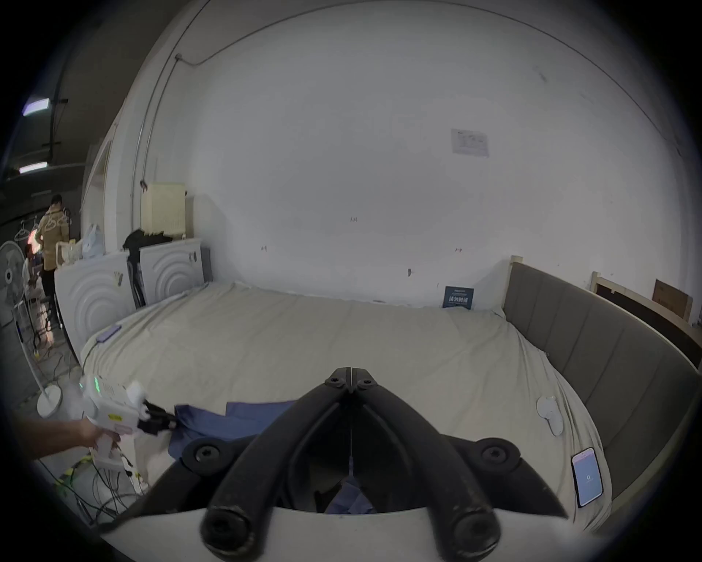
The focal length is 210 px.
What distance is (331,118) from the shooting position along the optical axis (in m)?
1.04

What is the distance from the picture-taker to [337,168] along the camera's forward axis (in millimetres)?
1124

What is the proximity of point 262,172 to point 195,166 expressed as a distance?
2.947 feet

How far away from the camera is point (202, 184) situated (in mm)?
1403

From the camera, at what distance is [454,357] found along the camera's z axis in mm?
619

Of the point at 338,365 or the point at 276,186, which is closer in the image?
the point at 338,365

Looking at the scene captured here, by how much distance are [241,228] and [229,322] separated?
0.87 m

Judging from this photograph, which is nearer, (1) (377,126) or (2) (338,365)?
(2) (338,365)

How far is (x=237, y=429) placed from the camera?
1.118 feet

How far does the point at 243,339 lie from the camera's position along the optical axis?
69.7cm

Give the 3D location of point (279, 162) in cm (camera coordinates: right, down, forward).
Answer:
(-48.0, -79.6, 119.4)

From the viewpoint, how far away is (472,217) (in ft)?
3.31

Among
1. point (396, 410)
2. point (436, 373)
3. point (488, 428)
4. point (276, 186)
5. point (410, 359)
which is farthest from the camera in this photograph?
point (276, 186)

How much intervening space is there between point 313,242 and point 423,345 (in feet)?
2.93

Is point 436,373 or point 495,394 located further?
point 436,373

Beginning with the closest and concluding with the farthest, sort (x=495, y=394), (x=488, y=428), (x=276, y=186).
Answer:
(x=488, y=428)
(x=495, y=394)
(x=276, y=186)

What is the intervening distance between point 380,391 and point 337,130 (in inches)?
54.21

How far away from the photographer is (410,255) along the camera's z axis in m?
1.15

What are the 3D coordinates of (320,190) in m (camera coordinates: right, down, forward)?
(-0.183, -0.553, 1.182)

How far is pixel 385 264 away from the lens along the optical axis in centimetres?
119.9

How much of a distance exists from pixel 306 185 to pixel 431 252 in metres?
0.86

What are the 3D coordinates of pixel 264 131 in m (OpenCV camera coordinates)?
(-0.622, -1.072, 1.155)

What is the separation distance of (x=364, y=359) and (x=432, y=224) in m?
0.83
